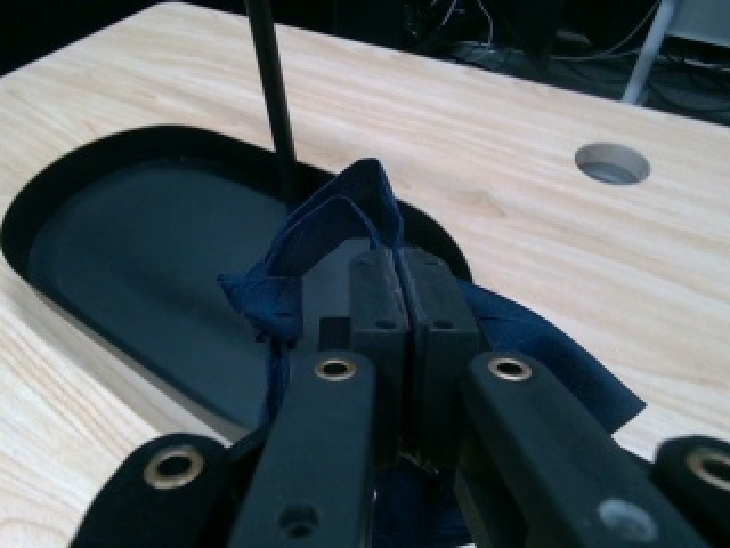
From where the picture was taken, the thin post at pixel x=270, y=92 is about 0.259 meters away.
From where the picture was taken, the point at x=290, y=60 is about 0.475 meters away.
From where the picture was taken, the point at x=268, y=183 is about 0.343 meters away.
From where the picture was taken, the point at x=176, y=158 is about 0.368 meters away.
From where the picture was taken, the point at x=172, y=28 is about 0.541 meters away.
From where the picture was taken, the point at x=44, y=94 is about 0.453 meters away.
